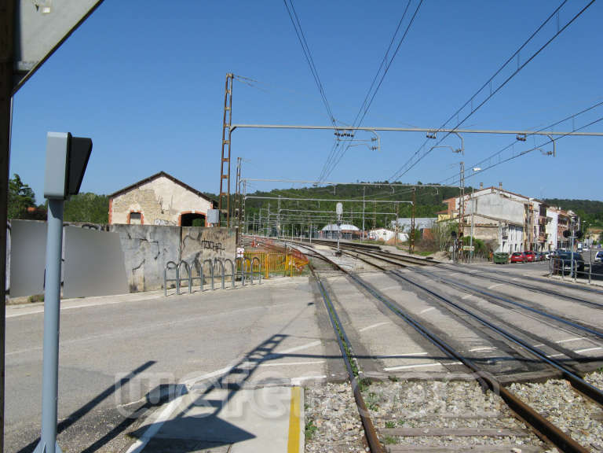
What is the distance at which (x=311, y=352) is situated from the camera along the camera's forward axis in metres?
8.81

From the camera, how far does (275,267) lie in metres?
25.1

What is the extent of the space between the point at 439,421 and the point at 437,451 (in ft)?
2.64

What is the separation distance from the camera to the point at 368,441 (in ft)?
16.1

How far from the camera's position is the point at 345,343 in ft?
31.2

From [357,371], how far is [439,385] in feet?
4.16

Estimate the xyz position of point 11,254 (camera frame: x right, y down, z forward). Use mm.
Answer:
(-2762, 265, 4680)

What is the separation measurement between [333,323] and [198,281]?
28.0 ft

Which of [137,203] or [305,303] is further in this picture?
[137,203]

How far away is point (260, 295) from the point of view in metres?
16.9

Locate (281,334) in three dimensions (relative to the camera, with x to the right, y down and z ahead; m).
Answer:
(-0.42, 2.28, 10.38)

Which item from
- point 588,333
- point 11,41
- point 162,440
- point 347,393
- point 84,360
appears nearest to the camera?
point 11,41

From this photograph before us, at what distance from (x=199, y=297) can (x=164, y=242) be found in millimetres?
2535

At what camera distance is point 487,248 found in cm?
5519

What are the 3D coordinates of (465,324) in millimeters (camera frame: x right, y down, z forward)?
(3909, 2323, 11680)

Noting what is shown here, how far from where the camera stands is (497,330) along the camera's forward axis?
10766 millimetres

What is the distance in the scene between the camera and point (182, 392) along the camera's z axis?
21.3 feet

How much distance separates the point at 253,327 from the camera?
36.5 feet

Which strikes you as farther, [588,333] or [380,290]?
[380,290]

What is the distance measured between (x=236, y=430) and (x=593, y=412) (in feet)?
13.8

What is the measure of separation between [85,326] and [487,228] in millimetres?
63713

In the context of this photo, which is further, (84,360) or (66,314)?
(66,314)

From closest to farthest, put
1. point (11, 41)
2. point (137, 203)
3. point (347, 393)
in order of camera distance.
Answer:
point (11, 41) < point (347, 393) < point (137, 203)
